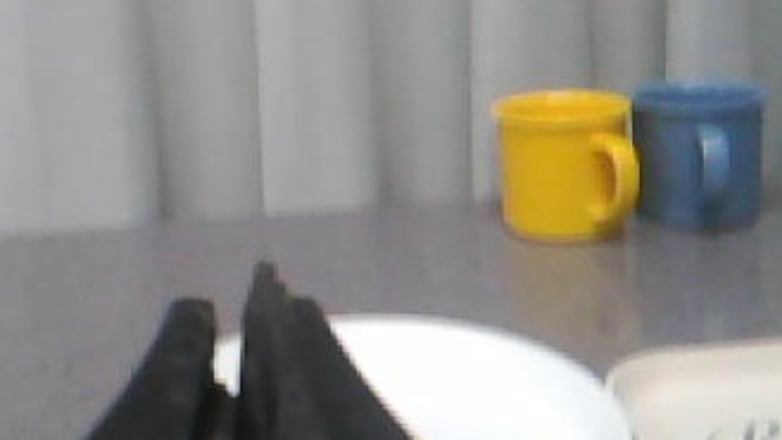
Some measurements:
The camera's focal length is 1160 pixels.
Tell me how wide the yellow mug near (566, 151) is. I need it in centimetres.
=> 7.8 centimetres
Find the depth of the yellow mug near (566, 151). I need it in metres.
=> 0.634 metres
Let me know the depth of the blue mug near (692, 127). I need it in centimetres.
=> 63.3 centimetres
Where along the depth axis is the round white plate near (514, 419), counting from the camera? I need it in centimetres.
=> 44.2 centimetres
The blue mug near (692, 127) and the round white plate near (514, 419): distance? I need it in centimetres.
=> 26.0 centimetres
